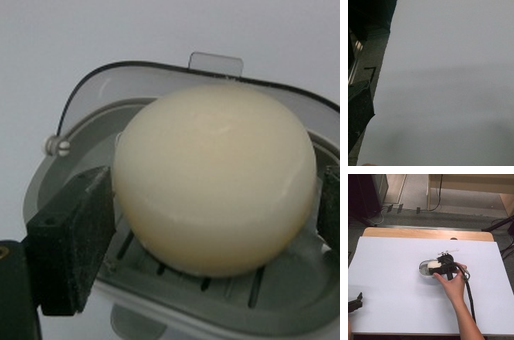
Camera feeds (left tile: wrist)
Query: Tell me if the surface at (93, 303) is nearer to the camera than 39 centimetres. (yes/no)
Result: yes
